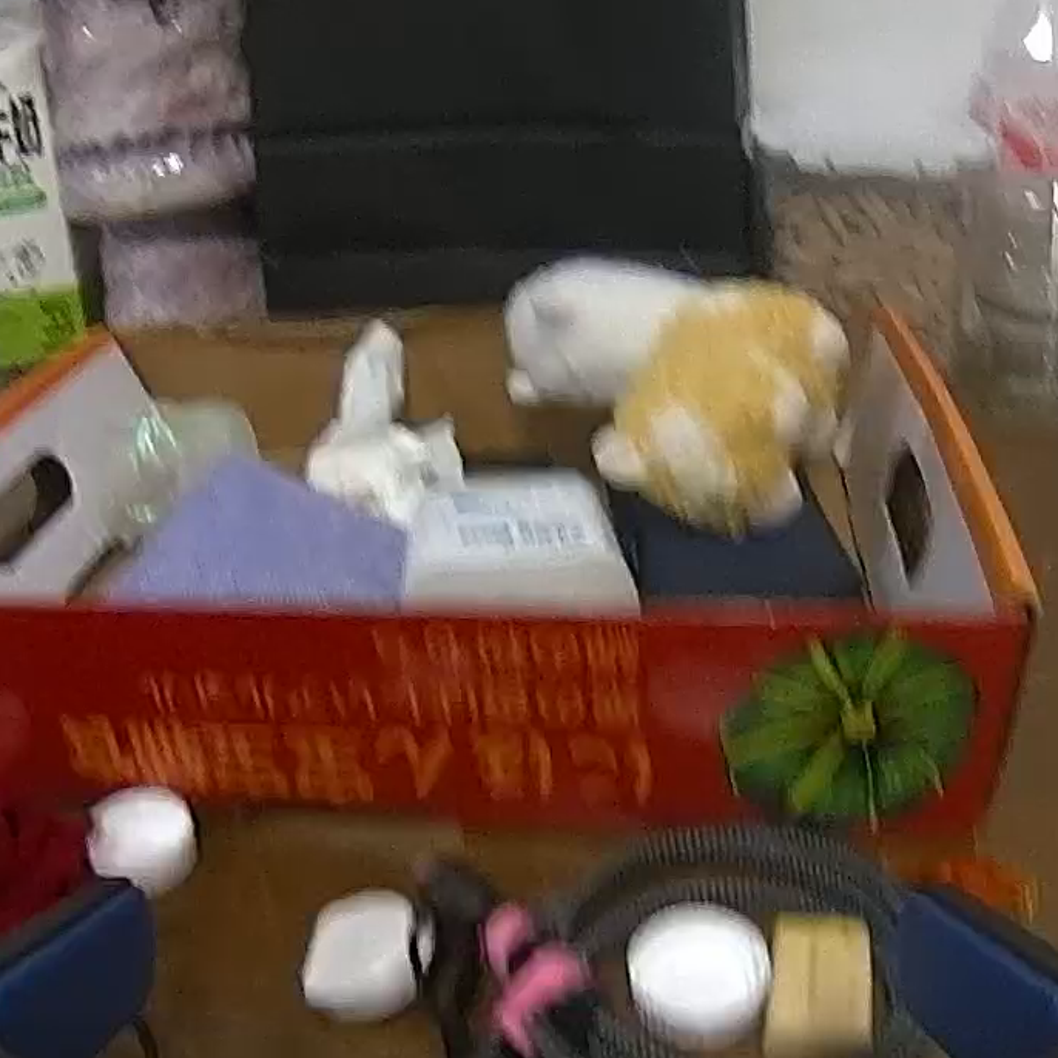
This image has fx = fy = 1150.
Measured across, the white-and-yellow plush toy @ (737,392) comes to 6.2 cm.
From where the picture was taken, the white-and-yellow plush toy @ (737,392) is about 33.0 cm away.
